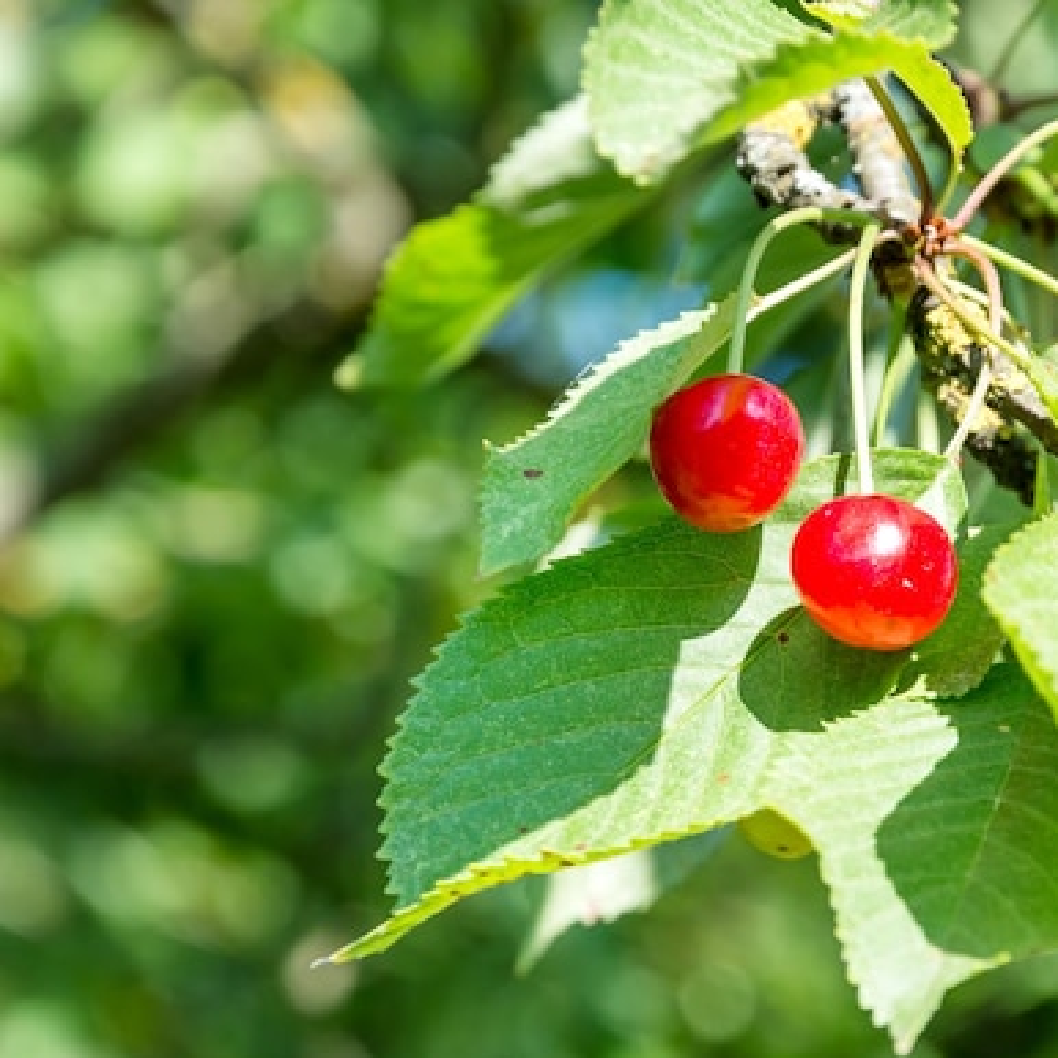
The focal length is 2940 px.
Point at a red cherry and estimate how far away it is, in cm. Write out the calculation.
Pixel: (875, 571)
Opposite edges: (793, 538), (952, 604)
Apparent span = √((952 − 793)² + (604 − 538)²) = 172 px
Actual span ≈ 1.9 cm
Depth = focal length × actual span ÷ apparent span = 2940 × 1.9 ÷ 172 = 32.5 cm
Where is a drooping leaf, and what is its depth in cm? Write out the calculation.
Pixel: (620, 700)
Opposite edges: (346, 952), (955, 486)
Apparent span = √((955 − 346)² + (952 − 486)²) = 767 px
Actual span ≈ 9.0 cm
Depth = focal length × actual span ÷ apparent span = 2940 × 9.0 ÷ 767 = 34.5 cm
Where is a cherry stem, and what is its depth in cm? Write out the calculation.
Pixel: (859, 357)
Opposite edges: (859, 491), (867, 226)
Apparent span = √((867 − 859)² + (491 − 226)²) = 265 px
Actual span ≈ 3.2 cm
Depth = focal length × actual span ÷ apparent span = 2940 × 3.2 ÷ 265 = 35.5 cm
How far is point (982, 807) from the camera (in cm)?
32.1
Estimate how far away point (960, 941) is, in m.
0.307
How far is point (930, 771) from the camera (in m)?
0.324
